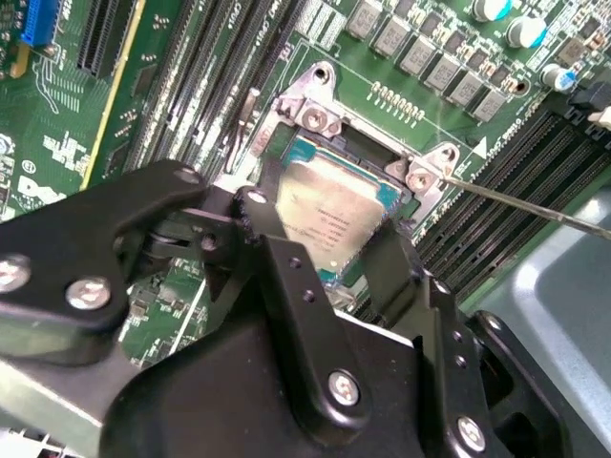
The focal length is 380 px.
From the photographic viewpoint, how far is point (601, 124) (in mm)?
121

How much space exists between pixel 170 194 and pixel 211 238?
0.02 m

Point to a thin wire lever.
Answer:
(533, 208)

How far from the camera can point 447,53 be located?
0.402ft

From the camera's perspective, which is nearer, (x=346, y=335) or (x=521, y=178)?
(x=346, y=335)

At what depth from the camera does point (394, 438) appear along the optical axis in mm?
68

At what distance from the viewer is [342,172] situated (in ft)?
0.46

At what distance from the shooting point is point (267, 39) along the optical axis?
0.404 feet

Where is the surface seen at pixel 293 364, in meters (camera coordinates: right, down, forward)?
(-0.002, 0.024, 0.066)

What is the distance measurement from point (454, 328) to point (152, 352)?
0.548 feet

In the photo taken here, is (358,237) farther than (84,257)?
Yes

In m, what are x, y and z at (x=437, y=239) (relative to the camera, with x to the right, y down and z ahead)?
(0.057, 0.005, 0.162)

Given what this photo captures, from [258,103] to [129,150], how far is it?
0.05 m

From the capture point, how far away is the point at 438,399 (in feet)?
0.24

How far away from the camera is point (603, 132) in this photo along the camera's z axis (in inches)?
4.90

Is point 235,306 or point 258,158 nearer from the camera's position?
point 235,306

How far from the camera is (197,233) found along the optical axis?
0.339 feet

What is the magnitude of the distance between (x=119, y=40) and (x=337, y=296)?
0.13 metres
